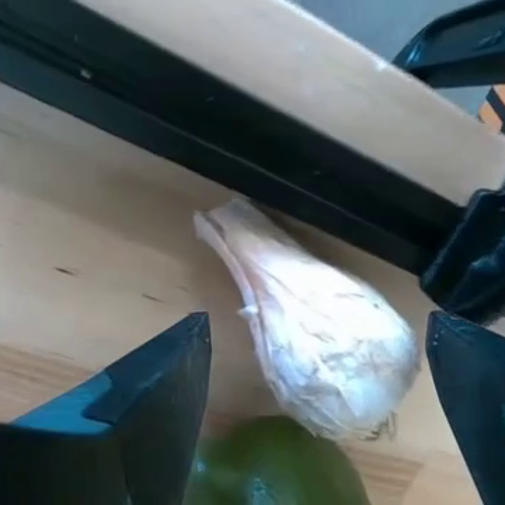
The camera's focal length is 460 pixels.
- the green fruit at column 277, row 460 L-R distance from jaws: 1.3cm to the left.
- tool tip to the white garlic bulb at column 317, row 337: 0.9cm.
